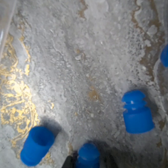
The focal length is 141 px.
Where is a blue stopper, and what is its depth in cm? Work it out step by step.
Position in the image: (87, 166)
Edge pixels: (75, 165), (99, 167)
Apparent size = √((99 − 75)² + (167 − 165)²) = 24 px
Actual size ≈ 1.5 cm
Distance = focal length × actual size ÷ apparent size = 141 × 1.5 ÷ 24 = 8.8 cm
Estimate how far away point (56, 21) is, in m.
0.083
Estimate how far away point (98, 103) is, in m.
0.090
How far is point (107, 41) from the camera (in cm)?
8.3
